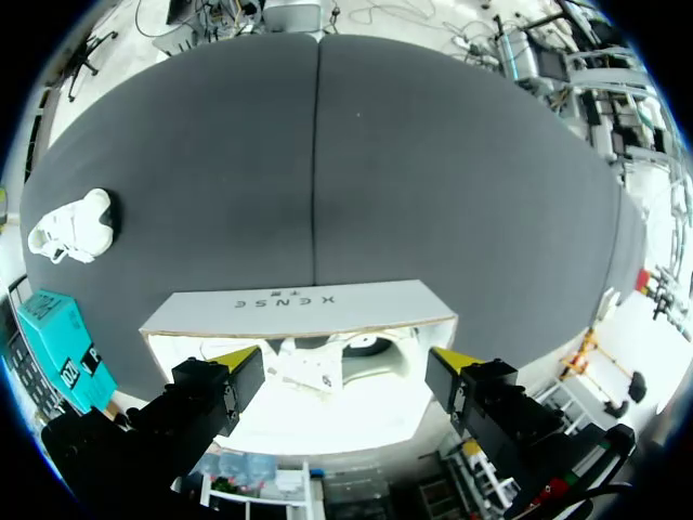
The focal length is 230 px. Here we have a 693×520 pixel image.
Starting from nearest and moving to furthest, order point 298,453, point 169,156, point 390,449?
point 169,156 < point 298,453 < point 390,449

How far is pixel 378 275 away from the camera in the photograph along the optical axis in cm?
31.0

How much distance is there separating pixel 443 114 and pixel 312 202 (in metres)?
0.220

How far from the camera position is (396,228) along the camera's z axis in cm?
29.1

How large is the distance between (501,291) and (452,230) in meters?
0.185

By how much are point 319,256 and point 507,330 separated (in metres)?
0.440

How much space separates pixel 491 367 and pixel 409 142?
27.1 cm

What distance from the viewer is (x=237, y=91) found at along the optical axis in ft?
0.654

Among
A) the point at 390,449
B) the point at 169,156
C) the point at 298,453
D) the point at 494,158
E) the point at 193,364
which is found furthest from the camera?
the point at 390,449

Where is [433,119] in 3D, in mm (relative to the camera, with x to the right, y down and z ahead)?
(116, -197, 247)

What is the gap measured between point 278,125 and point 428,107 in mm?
196

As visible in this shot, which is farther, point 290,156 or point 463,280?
point 463,280

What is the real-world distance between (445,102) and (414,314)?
0.289 meters

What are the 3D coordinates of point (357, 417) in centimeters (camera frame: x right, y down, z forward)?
(1.5, 21.3, 27.1)

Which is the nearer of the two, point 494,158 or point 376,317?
point 376,317

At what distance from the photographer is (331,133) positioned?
0.240 m

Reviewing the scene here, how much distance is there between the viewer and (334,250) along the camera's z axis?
0.949ft

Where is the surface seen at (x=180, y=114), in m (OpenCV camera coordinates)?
(-0.223, -0.202, 0.192)

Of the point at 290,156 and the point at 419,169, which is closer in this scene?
the point at 290,156

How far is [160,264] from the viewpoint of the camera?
255mm

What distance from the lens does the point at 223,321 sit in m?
0.221

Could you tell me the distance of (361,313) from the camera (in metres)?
0.242

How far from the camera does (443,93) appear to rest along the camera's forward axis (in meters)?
0.233
